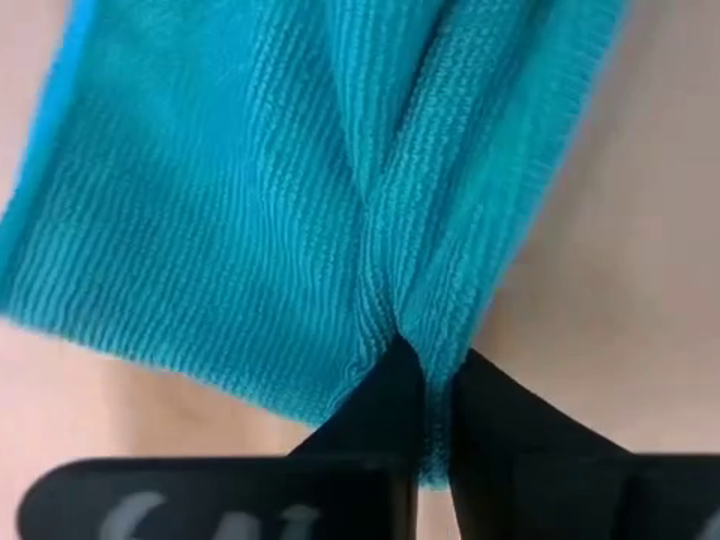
[INFO] the spot at [251, 30] depth value: 3.9 in
[INFO] lens-to-spot at [320, 299] distance: 4.2 in
[INFO] the spot at [72, 243] depth estimate: 4.3 in
[INFO] depth diff the spot at [176, 411] - the spot at [60, 243]: 1.0 in
[INFO] distance camera to the spot at [200, 197]: 4.3 in
[INFO] depth reading for the spot at [83, 33]: 4.2 in
